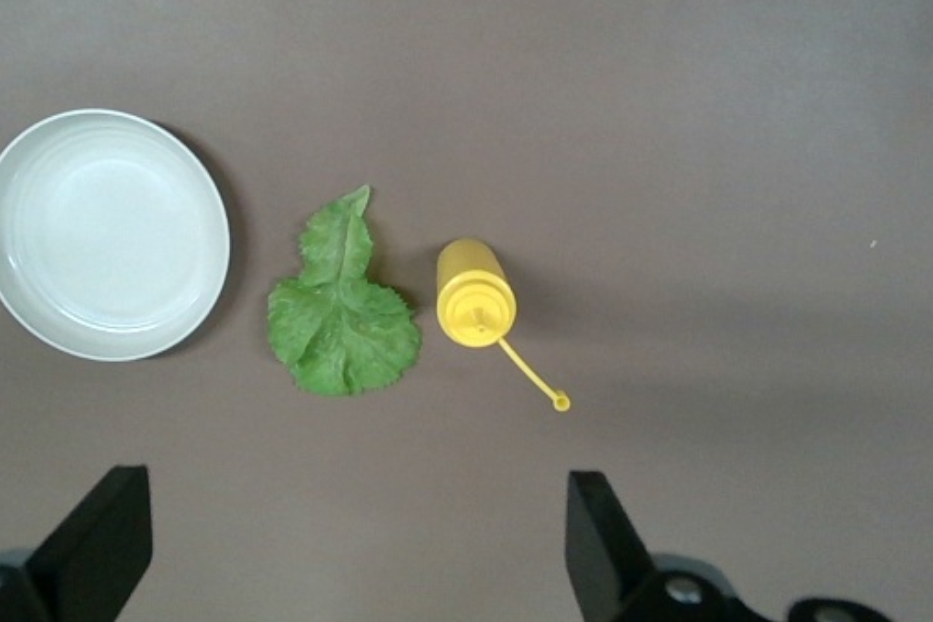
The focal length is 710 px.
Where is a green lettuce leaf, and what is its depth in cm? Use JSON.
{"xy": [344, 334], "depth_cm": 56.5}
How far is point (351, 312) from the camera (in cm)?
55.9
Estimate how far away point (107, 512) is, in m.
0.129
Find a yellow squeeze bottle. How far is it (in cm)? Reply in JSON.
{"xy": [474, 298], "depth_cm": 41.6}
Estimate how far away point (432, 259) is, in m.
0.567
